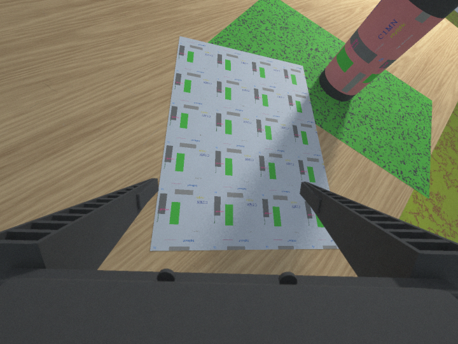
left-right and up-down from the tool axis to the bottle seen at 381,43 (inches; count right and up as positive):
(7.5, 5.4)
Hand cam up/down from the gripper axis for the spot at pixel 217,23:
up
the sheet of paper seen at 238,155 horizontal side vs hand:
right
gripper lateral delta to the spot at pixel 285,268 (inches; positive means right):
2.3
left/right shift for the spot at pixel 217,23 (inches; positive means right):
-0.9
